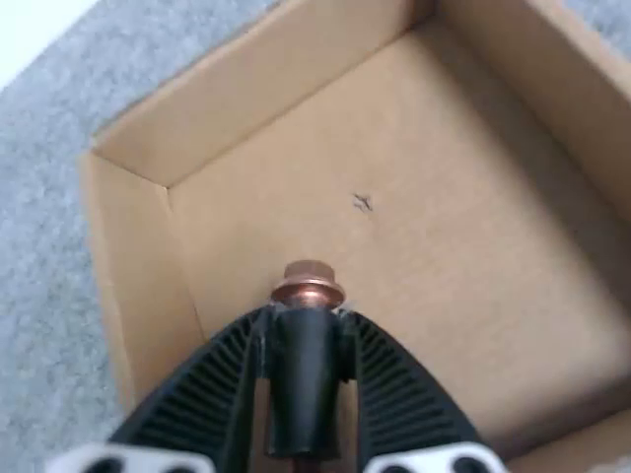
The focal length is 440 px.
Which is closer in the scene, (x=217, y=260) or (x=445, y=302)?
(x=445, y=302)

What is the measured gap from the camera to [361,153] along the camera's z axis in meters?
0.167

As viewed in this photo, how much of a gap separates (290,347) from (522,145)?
0.324 ft

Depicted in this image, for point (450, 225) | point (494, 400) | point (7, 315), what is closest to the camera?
point (494, 400)

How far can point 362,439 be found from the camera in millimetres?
81

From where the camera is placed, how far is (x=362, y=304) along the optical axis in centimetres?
14.7

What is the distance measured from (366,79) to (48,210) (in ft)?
0.560

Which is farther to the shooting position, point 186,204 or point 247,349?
point 186,204

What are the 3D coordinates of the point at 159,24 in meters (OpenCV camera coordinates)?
(-0.092, -0.117, 0.246)

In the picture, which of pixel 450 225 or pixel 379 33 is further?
pixel 379 33

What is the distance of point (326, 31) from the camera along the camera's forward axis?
0.533 ft

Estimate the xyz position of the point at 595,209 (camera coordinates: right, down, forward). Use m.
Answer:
(0.079, -0.008, 0.131)

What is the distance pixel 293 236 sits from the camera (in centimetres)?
16.5

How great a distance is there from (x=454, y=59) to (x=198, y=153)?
4.17 inches

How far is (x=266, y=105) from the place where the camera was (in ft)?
0.583

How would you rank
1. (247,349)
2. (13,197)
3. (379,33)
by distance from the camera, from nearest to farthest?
1. (247,349)
2. (379,33)
3. (13,197)

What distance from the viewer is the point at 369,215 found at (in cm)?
15.7

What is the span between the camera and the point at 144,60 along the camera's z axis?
0.239 metres

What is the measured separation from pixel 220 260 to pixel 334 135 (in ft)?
0.217

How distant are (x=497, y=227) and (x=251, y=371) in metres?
0.087

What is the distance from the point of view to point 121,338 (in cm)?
13.0

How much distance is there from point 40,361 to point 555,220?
20.9 cm

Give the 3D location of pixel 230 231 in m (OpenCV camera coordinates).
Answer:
(-0.038, -0.002, 0.176)
